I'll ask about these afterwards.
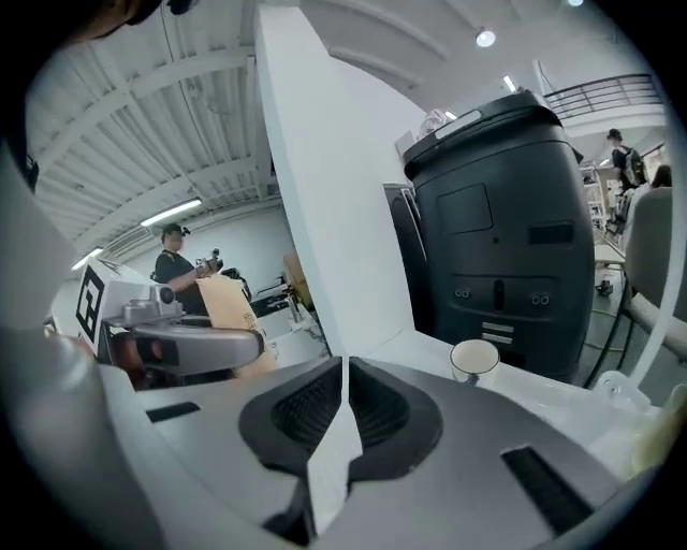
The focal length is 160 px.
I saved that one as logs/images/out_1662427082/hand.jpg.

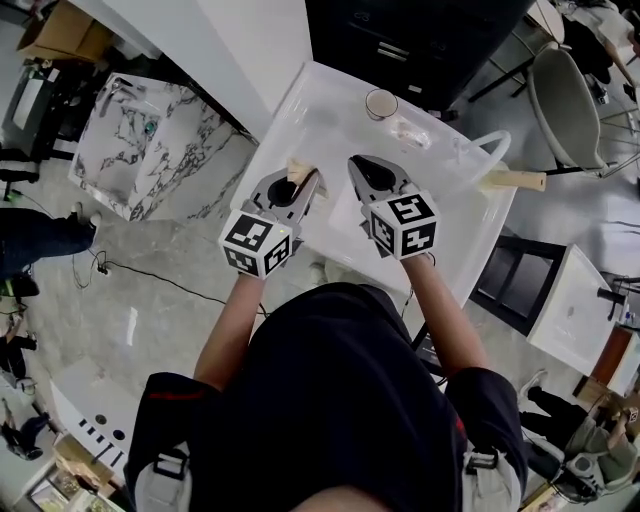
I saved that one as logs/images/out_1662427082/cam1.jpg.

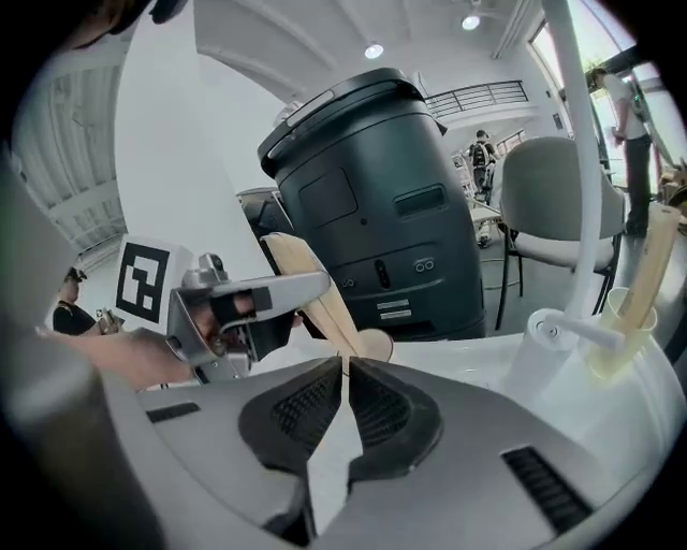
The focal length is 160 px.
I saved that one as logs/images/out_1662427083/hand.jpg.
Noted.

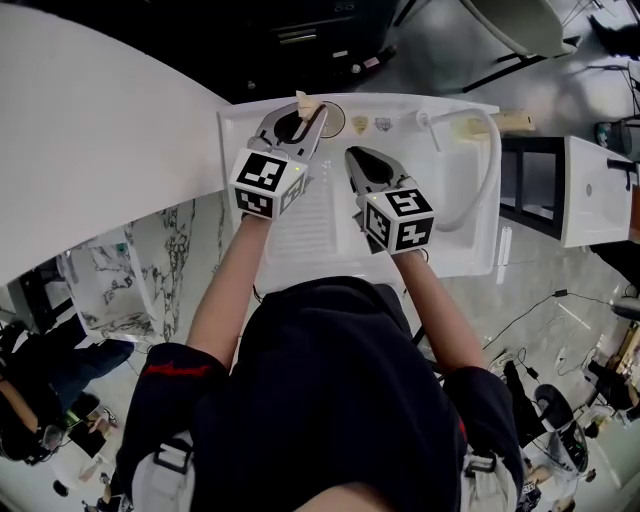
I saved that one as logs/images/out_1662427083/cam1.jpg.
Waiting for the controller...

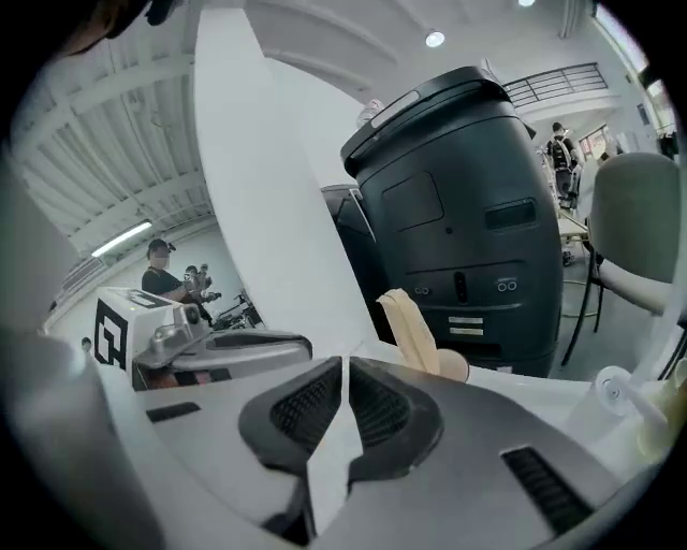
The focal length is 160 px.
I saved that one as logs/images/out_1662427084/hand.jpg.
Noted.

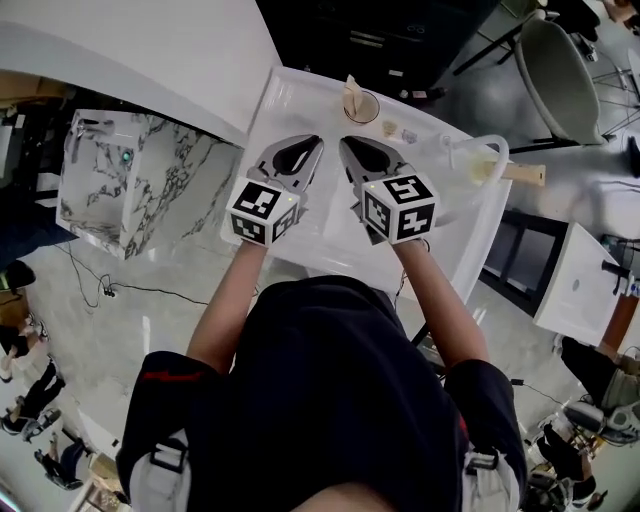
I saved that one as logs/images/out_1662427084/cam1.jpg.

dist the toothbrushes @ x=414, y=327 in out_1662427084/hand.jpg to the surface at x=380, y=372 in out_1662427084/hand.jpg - 10.3 centimeters.
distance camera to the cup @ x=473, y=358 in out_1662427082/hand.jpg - 19.8 centimeters.
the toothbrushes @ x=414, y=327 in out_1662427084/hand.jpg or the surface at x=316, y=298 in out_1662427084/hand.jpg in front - The toothbrushes @ x=414, y=327 in out_1662427084/hand.jpg.
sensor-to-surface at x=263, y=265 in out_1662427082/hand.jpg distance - 315.9 centimeters.
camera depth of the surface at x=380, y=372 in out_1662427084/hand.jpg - 8.1 centimeters.
